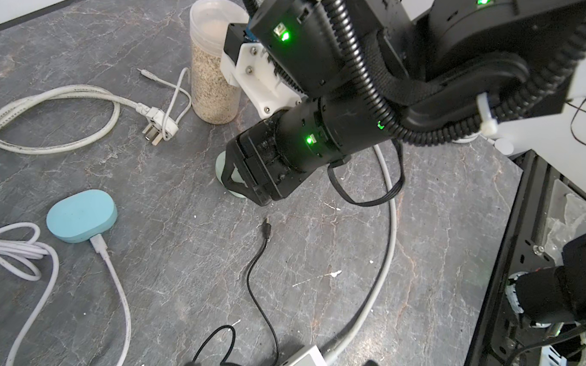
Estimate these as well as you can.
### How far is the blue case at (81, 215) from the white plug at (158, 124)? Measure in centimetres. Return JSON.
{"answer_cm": 12.9}

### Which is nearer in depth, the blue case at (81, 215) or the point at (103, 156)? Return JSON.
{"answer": "blue case at (81, 215)"}

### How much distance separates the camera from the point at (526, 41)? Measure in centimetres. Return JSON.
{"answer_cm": 14.4}

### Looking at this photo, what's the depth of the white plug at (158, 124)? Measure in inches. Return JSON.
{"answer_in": 13.6}

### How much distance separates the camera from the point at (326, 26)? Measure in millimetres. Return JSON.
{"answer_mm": 178}

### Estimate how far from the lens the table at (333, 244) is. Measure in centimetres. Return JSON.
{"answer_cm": 36.9}

